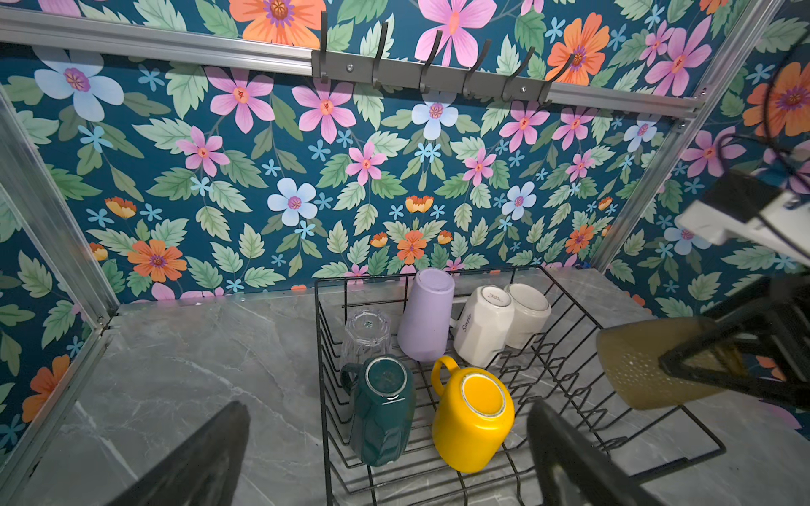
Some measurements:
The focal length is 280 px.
> So how far is the wallpaper at (676, 273) from the yellow mug at (473, 420)? A rough figure will do.
71 centimetres
> The yellow mug at (473, 420) — how wide is it in reality? A rough figure will do.
9 centimetres
> What gripper opening do I need for the dark green mug at (381, 385)? A rough figure will do.
7 centimetres
> real length of the dark green mug at (381, 385)? A rough figure will do.
12 centimetres
